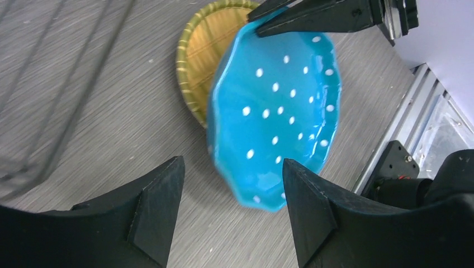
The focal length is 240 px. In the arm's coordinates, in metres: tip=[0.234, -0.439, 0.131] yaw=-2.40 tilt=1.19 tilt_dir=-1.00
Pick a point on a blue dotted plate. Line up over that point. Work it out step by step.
Blue dotted plate: pixel (274, 101)
Where the gripper would land: (190, 179)
Gap right in the image ~ 0.065 m
Gap up in the image ~ 0.074 m
Image right, in the arm's axes = (cos(yaw), sin(yaw)) = (cos(-2.40), sin(-2.40)) = (-0.737, -0.675)
Image up, in the arm's axes = (-sin(yaw), cos(yaw)) = (0.675, -0.737)
Move = gap right * image right + gap up * image up = 0.065 * (-0.737, -0.675) + 0.074 * (0.675, -0.737) = (0.002, -0.098) m
Goal = tip + move = (0.234, -0.439) + (0.002, -0.098) = (0.236, -0.537) m
Distance to move = sqrt(0.002**2 + (-0.098)**2) = 0.098 m
Already lined up (within 0.02 m)? 0.098 >= 0.02, so no
